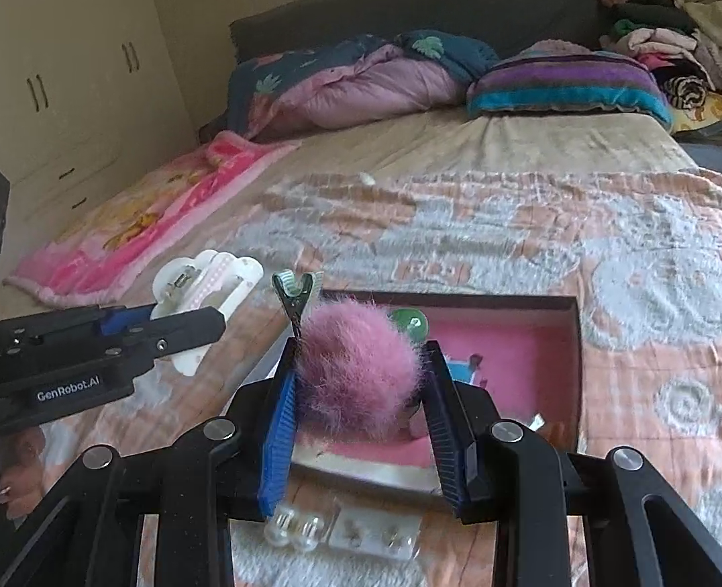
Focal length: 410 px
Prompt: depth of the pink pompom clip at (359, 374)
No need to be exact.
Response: Approx. 99 mm.

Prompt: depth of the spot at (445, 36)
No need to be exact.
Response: Approx. 1179 mm.

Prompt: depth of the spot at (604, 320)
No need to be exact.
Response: Approx. 388 mm.

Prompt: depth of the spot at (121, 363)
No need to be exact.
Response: Approx. 139 mm.

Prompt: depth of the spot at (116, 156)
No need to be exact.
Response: Approx. 2244 mm.

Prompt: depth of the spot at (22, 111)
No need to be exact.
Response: Approx. 1552 mm.

